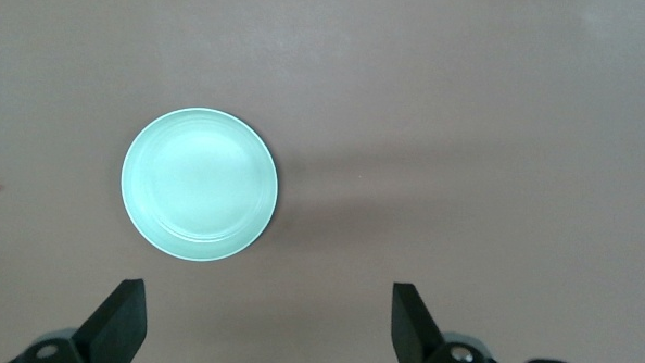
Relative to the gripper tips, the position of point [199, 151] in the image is higher.
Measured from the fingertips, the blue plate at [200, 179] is 0.404 m away.
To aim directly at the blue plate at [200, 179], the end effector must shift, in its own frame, down.
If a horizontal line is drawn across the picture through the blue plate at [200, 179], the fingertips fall below it.
